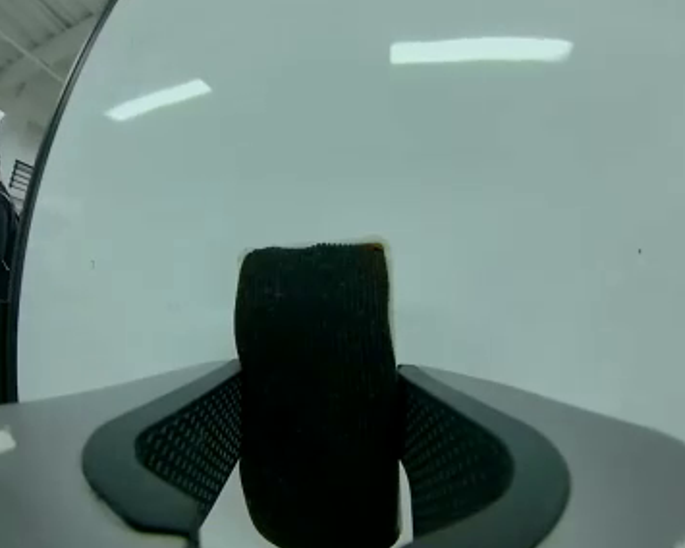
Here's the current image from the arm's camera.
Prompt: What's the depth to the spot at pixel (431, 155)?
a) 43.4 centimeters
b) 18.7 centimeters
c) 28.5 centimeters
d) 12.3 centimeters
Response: d

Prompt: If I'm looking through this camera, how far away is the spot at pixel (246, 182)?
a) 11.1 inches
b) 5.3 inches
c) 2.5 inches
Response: b

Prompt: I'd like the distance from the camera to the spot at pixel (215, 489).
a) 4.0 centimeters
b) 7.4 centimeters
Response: b

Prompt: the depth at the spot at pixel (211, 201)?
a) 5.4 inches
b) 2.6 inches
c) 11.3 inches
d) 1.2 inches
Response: a

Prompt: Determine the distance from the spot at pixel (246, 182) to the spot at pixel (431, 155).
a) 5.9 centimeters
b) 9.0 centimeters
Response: b

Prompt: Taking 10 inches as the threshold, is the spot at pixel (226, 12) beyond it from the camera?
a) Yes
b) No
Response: b

